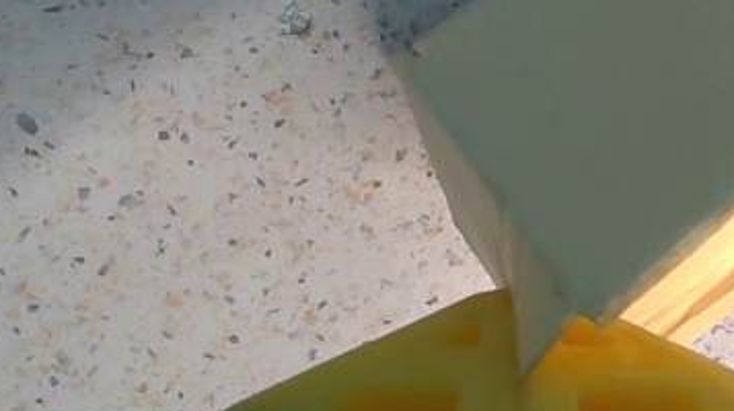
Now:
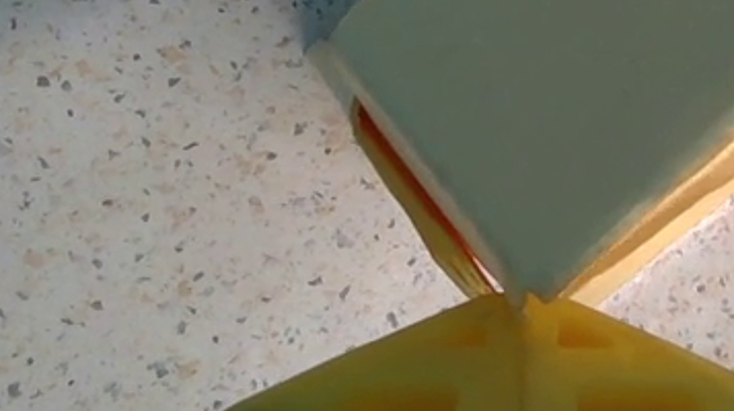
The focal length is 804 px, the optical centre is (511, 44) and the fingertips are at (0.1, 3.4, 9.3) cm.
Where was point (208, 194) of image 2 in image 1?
[322, 226]
